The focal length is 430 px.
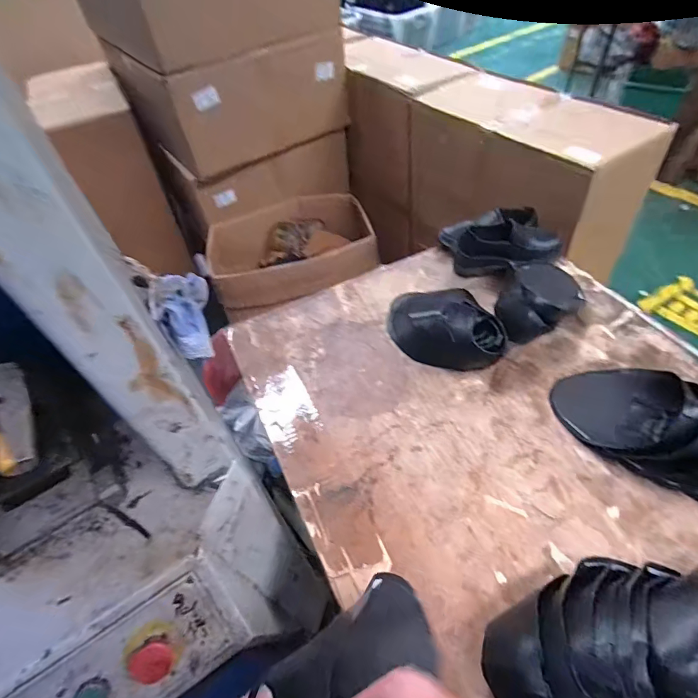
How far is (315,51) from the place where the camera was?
1.466 meters

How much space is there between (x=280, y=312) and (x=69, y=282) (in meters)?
0.696

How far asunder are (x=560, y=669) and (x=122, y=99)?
84.85 inches

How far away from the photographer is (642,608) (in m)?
0.487

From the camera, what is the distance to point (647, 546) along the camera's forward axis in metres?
0.623

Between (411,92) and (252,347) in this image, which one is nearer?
(252,347)

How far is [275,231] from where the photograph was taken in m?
1.826

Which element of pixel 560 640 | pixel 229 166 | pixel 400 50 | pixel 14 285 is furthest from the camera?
pixel 400 50

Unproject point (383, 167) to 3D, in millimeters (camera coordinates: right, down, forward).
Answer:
(127, -659, 1572)

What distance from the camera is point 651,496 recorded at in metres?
0.683

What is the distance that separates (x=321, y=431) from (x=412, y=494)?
0.204 metres

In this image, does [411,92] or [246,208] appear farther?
[246,208]

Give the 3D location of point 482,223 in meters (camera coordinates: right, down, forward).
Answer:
(0.336, -0.315, 1.088)

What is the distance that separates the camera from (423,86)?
4.641 feet

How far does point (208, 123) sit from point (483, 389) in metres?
1.249

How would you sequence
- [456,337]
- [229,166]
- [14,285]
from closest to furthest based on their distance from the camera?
[14,285] < [456,337] < [229,166]

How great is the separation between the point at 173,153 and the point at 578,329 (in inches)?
56.38

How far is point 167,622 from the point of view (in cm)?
49.0

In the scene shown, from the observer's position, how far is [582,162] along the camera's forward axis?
3.305 feet

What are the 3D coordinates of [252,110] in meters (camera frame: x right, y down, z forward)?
(-0.331, -0.820, 1.491)

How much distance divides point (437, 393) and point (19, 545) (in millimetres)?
673

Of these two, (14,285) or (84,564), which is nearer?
(14,285)

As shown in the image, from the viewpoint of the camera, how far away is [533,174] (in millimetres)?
1317
